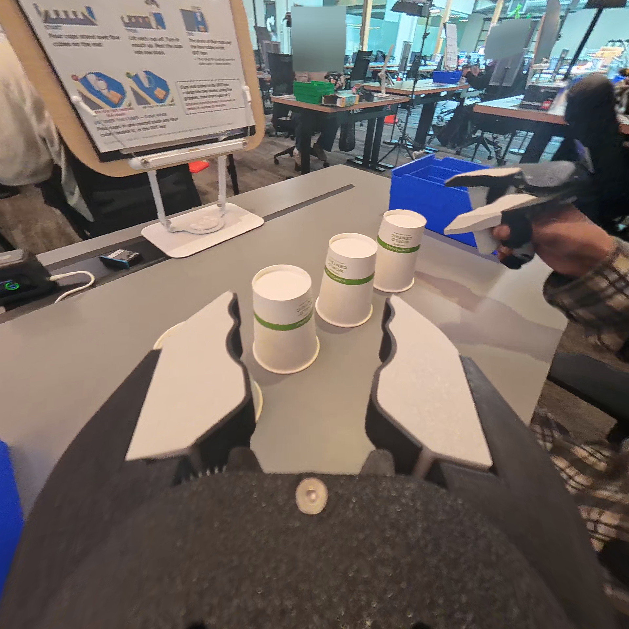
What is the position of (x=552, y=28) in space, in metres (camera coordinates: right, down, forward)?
(1.399, -1.684, 1.551)

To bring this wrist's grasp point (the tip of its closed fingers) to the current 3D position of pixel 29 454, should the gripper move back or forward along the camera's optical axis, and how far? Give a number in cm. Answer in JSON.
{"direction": "forward", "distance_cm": 11.2}

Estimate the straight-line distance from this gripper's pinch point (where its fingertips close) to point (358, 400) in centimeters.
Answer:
20.3

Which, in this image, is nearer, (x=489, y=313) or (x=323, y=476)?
(x=323, y=476)

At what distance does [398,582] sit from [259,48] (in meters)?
5.680

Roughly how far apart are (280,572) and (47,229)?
292.1 cm

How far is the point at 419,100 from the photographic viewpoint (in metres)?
2.955

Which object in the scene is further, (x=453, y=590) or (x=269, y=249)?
(x=269, y=249)

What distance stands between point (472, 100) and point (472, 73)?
33.12 inches

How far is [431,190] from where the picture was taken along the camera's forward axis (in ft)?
1.815

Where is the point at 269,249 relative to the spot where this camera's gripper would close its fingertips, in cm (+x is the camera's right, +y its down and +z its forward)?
(-9.0, -12.0, 38.8)

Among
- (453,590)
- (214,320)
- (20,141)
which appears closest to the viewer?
(453,590)

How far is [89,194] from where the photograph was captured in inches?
40.89

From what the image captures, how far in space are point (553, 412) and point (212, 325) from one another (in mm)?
1491

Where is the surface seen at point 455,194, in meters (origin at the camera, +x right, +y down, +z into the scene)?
(0.279, -0.239, 0.523)

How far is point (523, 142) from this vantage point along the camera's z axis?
4037mm

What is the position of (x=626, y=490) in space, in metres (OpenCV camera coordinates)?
(0.313, 0.177, 0.265)

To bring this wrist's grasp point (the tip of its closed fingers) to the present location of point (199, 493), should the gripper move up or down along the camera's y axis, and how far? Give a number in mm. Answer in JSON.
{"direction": "down", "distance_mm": 43}

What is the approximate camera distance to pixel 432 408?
0.232 ft

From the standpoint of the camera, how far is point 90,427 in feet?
0.210

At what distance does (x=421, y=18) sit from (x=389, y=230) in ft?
21.981

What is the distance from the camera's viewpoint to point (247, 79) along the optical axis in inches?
19.20

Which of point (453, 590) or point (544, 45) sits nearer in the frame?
point (453, 590)

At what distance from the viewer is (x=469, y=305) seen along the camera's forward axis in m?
0.429

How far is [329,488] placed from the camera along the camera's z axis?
51 millimetres

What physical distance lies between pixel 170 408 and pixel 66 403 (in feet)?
1.102

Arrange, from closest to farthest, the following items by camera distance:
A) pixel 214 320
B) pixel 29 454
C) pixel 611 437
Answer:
pixel 214 320, pixel 29 454, pixel 611 437
